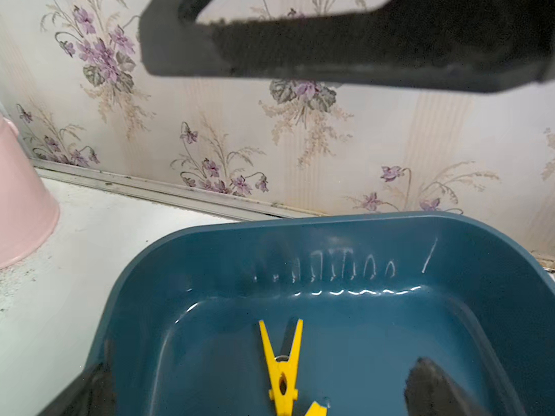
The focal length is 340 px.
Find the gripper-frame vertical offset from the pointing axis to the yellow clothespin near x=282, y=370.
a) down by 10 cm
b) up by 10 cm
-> a
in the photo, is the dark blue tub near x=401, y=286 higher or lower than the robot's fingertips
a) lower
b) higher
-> b
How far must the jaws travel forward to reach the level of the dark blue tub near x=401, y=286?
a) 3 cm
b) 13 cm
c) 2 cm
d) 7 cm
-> b
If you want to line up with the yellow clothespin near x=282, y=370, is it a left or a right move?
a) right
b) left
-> a
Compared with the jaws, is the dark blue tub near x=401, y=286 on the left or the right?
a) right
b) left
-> a
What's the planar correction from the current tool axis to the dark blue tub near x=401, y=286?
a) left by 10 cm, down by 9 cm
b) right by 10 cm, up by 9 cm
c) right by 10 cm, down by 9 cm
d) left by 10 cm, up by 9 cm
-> c
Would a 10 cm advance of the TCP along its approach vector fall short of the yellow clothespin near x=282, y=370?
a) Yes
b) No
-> b
